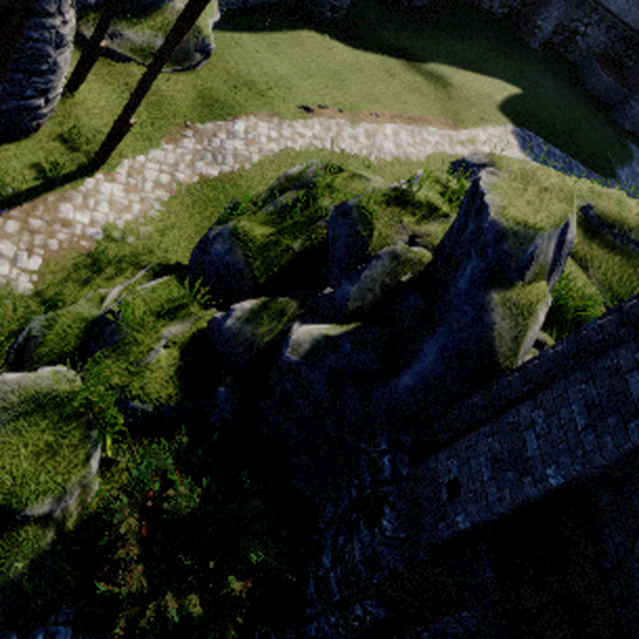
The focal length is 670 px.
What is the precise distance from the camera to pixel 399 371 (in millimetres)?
9642

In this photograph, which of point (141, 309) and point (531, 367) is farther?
point (141, 309)

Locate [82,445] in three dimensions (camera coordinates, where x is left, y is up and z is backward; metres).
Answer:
(2.91, -1.48, -9.44)

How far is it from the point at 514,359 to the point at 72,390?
5990mm

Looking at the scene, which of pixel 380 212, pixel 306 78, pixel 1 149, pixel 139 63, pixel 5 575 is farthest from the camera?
pixel 306 78

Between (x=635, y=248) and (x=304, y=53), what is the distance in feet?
49.6

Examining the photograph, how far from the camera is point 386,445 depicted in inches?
387

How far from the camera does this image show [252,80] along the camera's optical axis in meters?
20.9

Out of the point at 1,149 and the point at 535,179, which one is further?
the point at 1,149

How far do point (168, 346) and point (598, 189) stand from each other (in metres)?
12.9

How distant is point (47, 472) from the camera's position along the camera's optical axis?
914cm

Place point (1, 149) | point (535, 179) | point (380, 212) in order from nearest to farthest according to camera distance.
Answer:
point (535, 179)
point (380, 212)
point (1, 149)

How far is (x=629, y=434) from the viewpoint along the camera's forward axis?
6668mm

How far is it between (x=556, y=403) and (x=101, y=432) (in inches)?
237

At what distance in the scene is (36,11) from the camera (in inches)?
472

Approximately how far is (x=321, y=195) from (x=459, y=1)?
2819 centimetres

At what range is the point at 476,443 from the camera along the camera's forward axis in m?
8.48

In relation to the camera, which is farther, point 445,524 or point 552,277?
point 552,277

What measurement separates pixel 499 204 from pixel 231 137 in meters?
10.6

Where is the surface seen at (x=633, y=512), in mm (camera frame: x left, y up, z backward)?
(-3172, -1889, -6831)

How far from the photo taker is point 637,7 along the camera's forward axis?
35.5 meters

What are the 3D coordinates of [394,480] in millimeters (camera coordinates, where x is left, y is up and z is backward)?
(-1086, -2095, -9573)

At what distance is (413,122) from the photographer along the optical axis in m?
24.4
